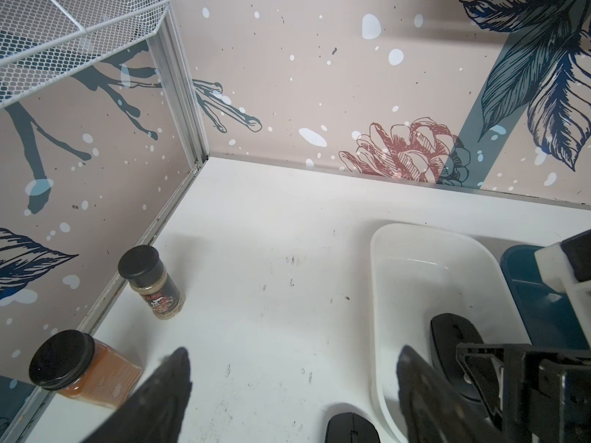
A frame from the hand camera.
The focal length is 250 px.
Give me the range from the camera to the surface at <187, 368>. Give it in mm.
approx. 93 mm
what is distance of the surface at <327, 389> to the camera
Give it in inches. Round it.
approx. 12 in
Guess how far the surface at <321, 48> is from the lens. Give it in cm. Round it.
approx. 42 cm
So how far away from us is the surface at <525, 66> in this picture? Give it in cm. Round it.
approx. 39 cm
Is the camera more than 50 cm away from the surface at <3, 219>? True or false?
false
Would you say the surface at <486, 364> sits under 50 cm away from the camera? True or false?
true
